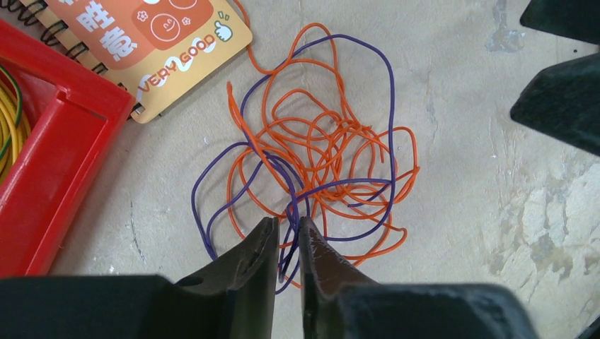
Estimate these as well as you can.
Q: Camera distance of the surface at (445, 143) (inches)?
A: 8.5 in
Q: Q: distance between the surface at (191, 37) and the surface at (59, 241) (inches)?
A: 4.7 in
Q: I need to know if the surface at (458, 155) is closer than 3.7 in to the camera.
A: no
